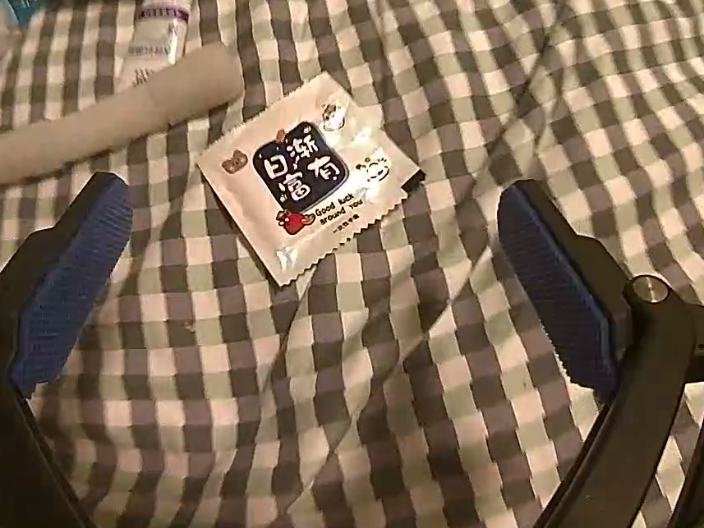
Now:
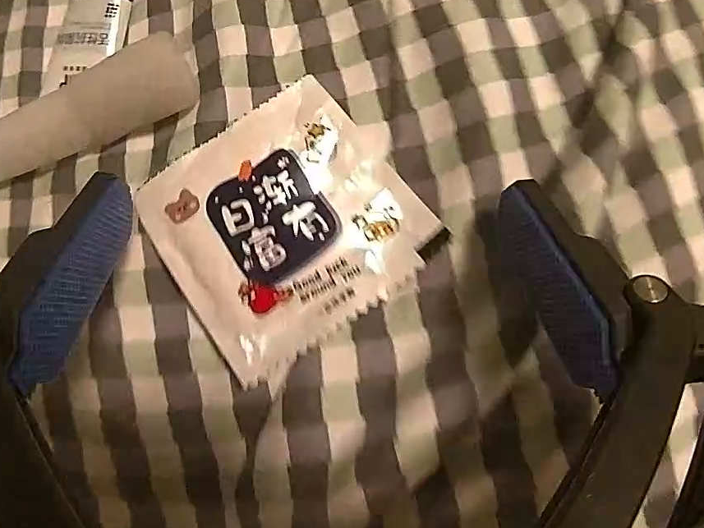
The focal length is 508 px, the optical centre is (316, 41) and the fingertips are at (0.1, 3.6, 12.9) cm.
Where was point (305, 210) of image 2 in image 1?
[323, 160]
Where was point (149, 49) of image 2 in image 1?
[205, 56]
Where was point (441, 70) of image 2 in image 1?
[418, 67]
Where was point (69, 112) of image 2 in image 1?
[140, 104]
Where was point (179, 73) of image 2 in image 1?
[229, 73]
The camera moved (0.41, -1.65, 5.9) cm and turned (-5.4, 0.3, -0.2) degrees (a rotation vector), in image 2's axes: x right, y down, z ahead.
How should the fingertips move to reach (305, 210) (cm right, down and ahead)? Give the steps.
Same point in image 1: (323, 160)
Lens distortion: small
With the camera's turn undone = (323, 160) rotated by (5.4, -0.3, 0.2) degrees = (320, 110)
Disparity in y = 110 - 210 = -100 px
Pixels from centre = 110 - 41 = 69 px
Depth = (focal length * move down - pixels from centre * move ahead) / disparity = (508 * (-1.65) - 69 * 5.9) / (-100) = (-838.2 - 407.1) / (-100) = -1245.3 / (-100) = 12.5 cm
Right of the camera ~ -0.3 cm
Down from the camera ~ 4.3 cm
From the fingertips = (right, down, depth) - fingertips = (-0.3, 4.3, 12.5) - (0.1, 3.6, 12.9) = (-0.4, 0.7, -0.4) cm
Between the fingers? yes
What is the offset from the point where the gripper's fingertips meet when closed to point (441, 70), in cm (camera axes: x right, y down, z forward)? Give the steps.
Same point in image 1: (418, 67)
Lens distortion: small
With the camera's turn undone = (418, 67) rotated by (5.4, -0.3, 0.2) degrees = (415, 19)
Disparity in y = 19 - 70 = -51 px
Pixels from centre = 19 - 41 = -22 px
Depth = (focal length * move down - pixels from centre * move ahead) / disparity = (508 * (-1.65) - (-22) * 5.9) / (-51) = (-838.2 - (-129.8)) / (-51) = -708.4 / (-51) = 13.9 cm
Right of the camera = (x - centre x) * depth / focal length = (441 - 316) * 13.9 / 508 = 3.4 cm
Down from the camera = (y - centre y) * depth / focal length = (70 - 41) * 13.9 / 508 = 0.8 cm
From the fingertips = (right, down, depth) - fingertips = (3.4, 0.8, 13.9) - (0.1, 3.6, 12.9) = (3.3, -2.8, 1.0) cm
Between the fingers? no
